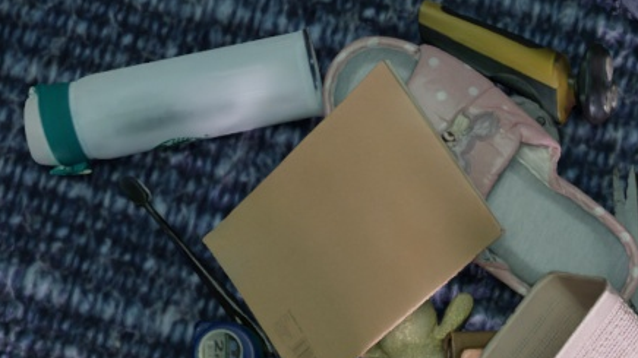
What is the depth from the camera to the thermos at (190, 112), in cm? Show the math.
Opposite edges: (24, 135), (319, 75)
True size parallel to the image plane: about 22.7 cm
Size in pixels = sqrt((319 - 24)^2 + (135 - 75)^2) = 301 px
Focal length: about 1340 px
Distance from the camera = focal length * true size / size in pixels = 1340 * 22.7 / 301 = 101.1 cm
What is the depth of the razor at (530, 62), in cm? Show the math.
Opposite edges: (420, 41), (619, 93)
True size parallel to the image plane: about 15.6 cm
Size in pixels = sqrt((619 - 420)^2 + (93 - 41)^2) = 206 px
Distance from the camera = focal length * true size / size in pixels = 1340 * 15.6 / 206 = 101.5 cm
